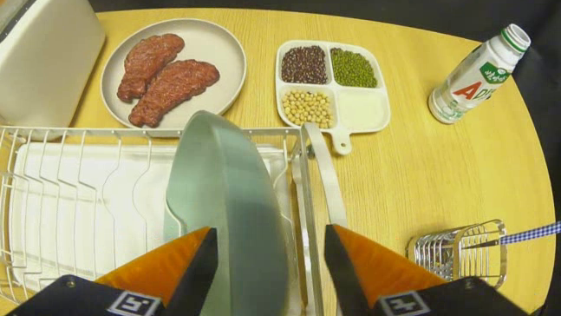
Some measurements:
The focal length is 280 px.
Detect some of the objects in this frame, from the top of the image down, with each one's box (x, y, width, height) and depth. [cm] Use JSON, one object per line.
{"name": "round white plate", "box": [101, 18, 145, 111], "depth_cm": 39.5}
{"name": "white bottle", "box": [428, 23, 103, 101], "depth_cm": 26.1}
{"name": "raw steak", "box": [117, 34, 68, 68], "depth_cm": 35.6}
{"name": "white divided tray", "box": [275, 40, 115, 115], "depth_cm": 35.7}
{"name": "raw steak", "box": [128, 60, 91, 68], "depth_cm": 34.0}

